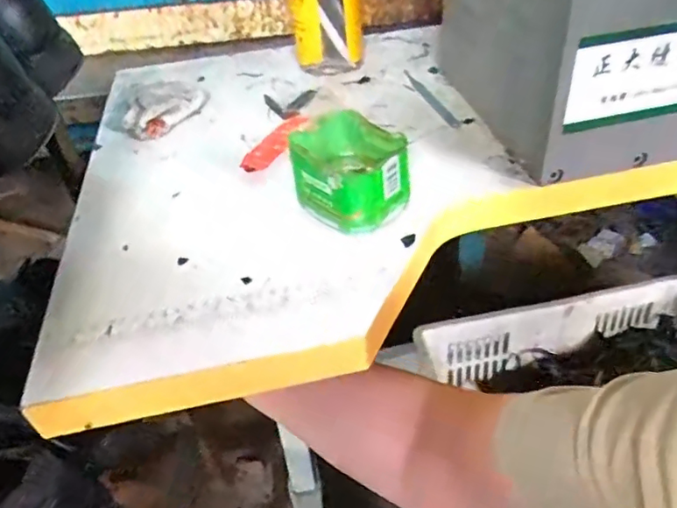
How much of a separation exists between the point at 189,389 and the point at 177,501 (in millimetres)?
725

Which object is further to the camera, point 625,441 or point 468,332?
point 468,332

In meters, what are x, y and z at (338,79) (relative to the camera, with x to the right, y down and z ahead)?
(0.000, -0.213, 0.687)

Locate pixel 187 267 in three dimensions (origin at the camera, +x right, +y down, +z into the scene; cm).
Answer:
(-11.8, 1.1, 44.8)

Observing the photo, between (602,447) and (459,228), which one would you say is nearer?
(602,447)

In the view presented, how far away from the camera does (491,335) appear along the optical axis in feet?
3.23

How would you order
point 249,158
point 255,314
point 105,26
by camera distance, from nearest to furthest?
point 255,314 < point 249,158 < point 105,26

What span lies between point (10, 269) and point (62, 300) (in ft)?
0.39

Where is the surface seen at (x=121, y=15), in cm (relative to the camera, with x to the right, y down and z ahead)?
(-34.5, -38.0, 91.2)

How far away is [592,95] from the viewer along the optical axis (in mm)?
428

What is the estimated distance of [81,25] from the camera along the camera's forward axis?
0.91 metres

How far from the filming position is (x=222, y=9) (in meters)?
0.93

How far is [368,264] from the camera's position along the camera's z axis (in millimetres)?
431

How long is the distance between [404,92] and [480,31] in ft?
0.34

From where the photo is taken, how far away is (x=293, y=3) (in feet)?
2.17

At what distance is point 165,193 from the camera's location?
1.724ft

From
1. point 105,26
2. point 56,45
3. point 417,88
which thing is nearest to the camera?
point 56,45

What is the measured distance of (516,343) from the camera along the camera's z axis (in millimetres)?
1006

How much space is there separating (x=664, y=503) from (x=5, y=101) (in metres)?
0.42

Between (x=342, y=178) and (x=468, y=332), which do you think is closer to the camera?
(x=342, y=178)

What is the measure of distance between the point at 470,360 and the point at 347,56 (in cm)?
58.4

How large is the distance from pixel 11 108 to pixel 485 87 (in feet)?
1.75

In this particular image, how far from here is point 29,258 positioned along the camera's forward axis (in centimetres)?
52.6
